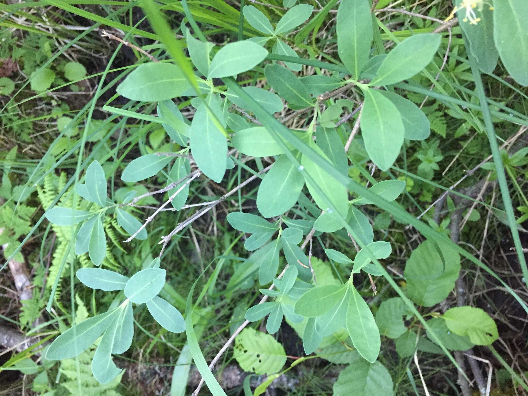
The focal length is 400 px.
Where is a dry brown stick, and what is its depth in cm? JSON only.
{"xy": [207, 209], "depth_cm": 32.0}
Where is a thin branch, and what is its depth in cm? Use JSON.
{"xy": [162, 206], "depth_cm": 29.1}
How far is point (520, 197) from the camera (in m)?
0.45
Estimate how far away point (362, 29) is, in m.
0.21
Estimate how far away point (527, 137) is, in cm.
43.8
